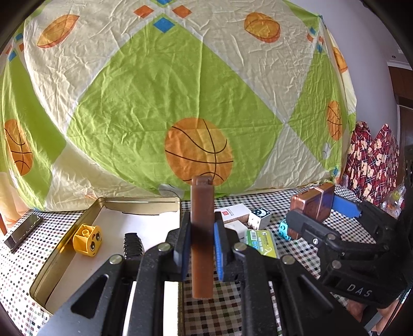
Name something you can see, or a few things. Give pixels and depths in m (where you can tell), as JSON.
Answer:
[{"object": "brown comb", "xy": [202, 232], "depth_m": 0.104}, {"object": "gold tin", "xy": [64, 240]}]

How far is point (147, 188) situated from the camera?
35.6 centimetres

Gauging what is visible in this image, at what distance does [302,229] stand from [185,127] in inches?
10.82

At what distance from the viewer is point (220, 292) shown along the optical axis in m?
0.17

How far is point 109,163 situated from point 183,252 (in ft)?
1.00

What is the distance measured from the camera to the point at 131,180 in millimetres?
336

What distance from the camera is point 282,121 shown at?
0.36 metres

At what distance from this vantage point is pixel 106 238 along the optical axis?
0.24 m

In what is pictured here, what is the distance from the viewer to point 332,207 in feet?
0.45

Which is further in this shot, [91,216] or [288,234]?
[91,216]

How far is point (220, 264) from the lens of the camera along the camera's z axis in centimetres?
7.1

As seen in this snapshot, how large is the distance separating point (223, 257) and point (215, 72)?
13.26 inches

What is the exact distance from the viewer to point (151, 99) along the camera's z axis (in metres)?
0.27

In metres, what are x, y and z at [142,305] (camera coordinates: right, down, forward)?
(-0.022, 0.047, 0.040)

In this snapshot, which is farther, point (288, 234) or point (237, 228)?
point (237, 228)

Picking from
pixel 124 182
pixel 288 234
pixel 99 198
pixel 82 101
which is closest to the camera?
pixel 288 234

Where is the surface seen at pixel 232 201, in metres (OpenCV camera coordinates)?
(0.080, 0.066, 0.406)

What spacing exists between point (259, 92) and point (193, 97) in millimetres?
162
